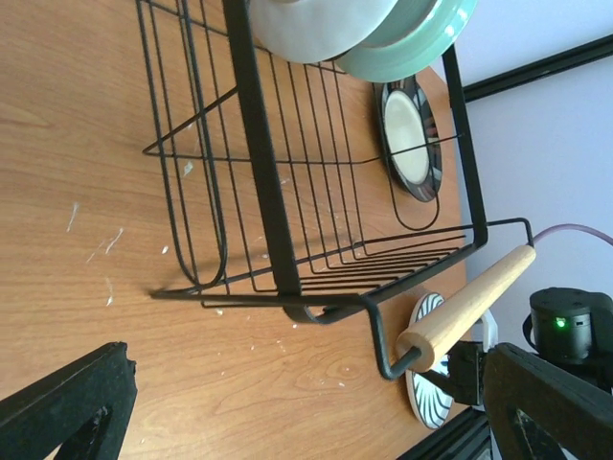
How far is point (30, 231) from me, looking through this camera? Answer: Approx. 22 cm.
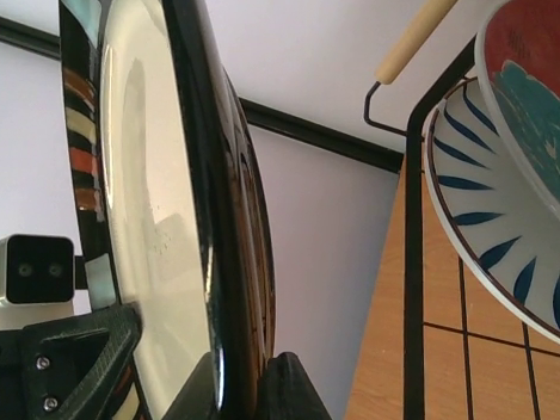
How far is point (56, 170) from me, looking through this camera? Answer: Approx. 69 cm.
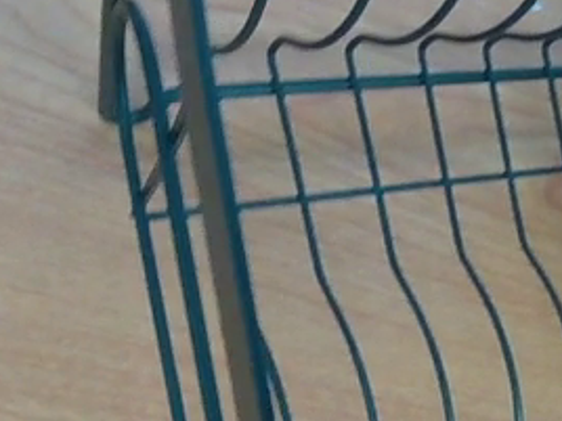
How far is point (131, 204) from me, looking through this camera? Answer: Approx. 26 cm.
